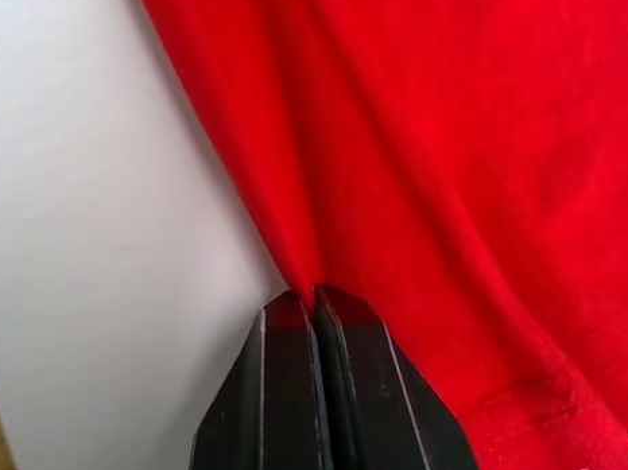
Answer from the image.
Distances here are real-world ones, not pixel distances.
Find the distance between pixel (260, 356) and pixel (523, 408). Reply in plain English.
Estimated: 5.7 cm.
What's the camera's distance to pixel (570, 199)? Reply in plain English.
Roughly 11.7 cm.
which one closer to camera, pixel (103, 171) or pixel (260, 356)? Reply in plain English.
Going with pixel (260, 356).
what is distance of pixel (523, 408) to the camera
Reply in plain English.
Approximately 10.0 cm.
